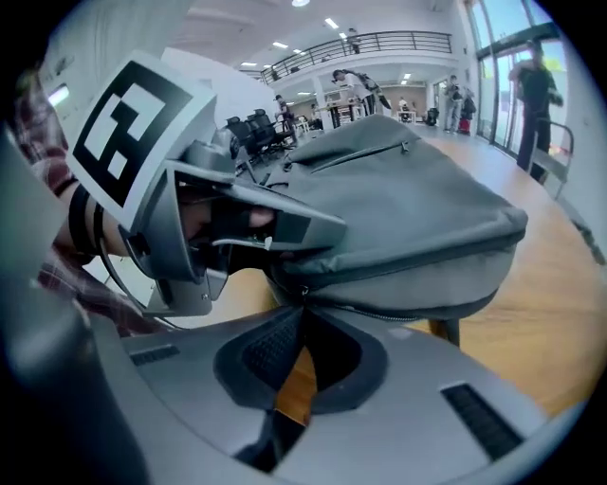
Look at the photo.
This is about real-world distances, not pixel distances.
Prompt: distance between the point at (246,142) and the point at (263,115)?
Response: approx. 0.95 metres

Prompt: The point at (252,129) is how far from the camera?
Response: approx. 2.59 metres

Prompt: Find the depth of the point at (263,115).
Response: approx. 2.50 metres

